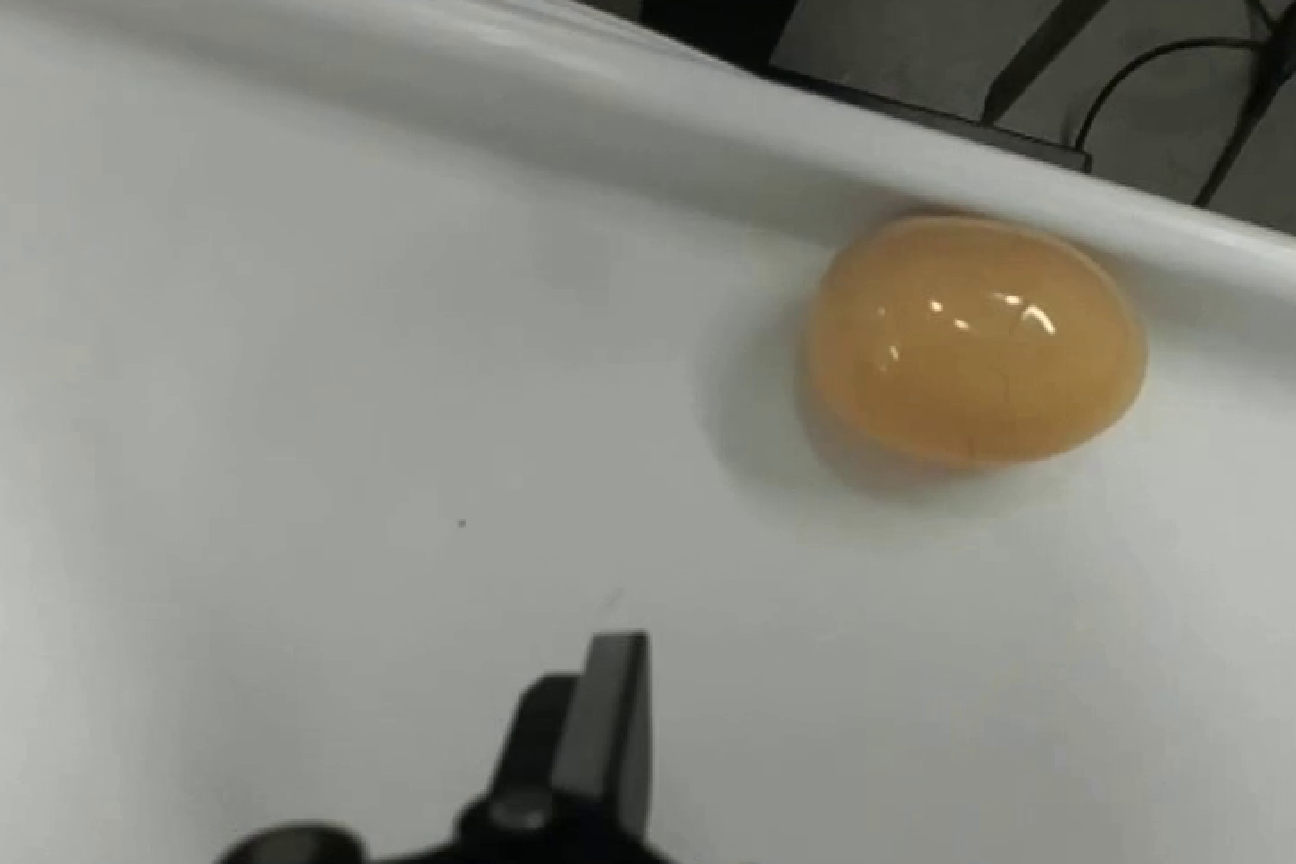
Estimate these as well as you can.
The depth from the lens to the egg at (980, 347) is 243 mm.
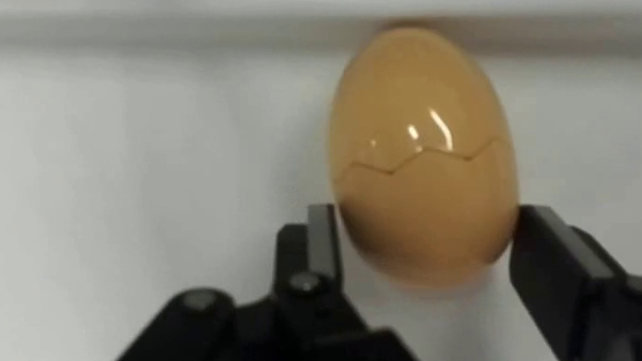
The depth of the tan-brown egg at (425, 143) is 156 mm.
